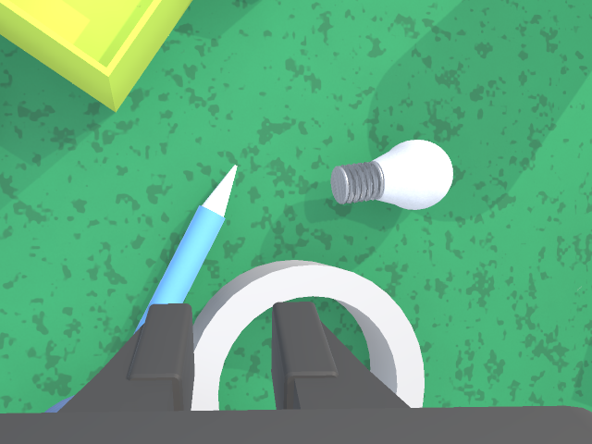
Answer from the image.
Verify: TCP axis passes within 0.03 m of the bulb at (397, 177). nope
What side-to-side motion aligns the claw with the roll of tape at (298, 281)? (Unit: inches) 1 in to the right
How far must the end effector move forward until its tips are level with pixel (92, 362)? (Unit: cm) roughly 7 cm
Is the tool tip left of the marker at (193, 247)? nope
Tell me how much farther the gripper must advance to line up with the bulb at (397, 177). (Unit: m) roughly 0.10 m
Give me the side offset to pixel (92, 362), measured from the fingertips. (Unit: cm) 6 cm to the left
